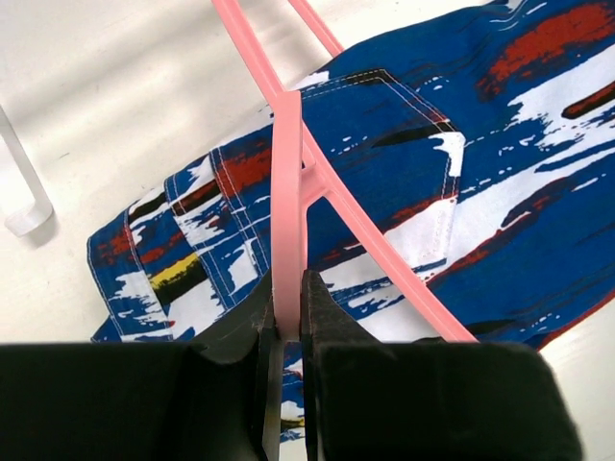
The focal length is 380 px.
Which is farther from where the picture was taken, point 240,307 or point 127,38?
point 127,38

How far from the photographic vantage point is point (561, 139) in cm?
25.6

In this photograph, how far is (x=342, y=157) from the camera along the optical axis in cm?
27.4

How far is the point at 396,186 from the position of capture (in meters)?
0.26

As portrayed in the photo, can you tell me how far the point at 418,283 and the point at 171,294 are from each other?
0.18 meters

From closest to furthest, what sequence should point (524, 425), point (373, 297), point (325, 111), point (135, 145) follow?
1. point (524, 425)
2. point (373, 297)
3. point (325, 111)
4. point (135, 145)

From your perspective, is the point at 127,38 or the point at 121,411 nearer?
the point at 121,411

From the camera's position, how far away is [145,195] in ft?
1.00

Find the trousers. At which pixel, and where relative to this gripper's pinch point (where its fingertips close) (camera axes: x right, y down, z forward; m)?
(501,173), offset (0.138, -0.060, 0.110)

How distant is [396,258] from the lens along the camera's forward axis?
235 millimetres

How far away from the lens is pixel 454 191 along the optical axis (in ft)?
0.85

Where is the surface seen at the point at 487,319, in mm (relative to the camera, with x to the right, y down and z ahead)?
(121, 57, 255)

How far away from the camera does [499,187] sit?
0.26 meters

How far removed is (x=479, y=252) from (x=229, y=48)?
261 millimetres

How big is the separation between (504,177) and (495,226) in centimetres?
3.5

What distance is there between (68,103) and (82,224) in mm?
111

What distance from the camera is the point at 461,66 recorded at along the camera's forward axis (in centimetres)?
27.5

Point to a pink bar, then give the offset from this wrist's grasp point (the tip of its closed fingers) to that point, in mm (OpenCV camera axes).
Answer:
[286,192], offset (-1, -28, -46)

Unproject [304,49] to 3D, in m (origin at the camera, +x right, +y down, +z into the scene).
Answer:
(-0.005, -0.156, 0.313)
